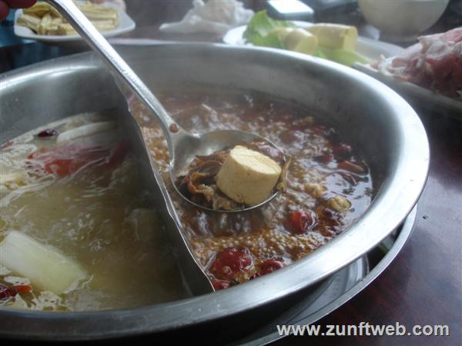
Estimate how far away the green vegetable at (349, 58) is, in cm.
53.9
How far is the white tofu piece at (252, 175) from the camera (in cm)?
30.2
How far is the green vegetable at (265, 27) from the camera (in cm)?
60.0
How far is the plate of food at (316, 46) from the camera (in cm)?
57.0
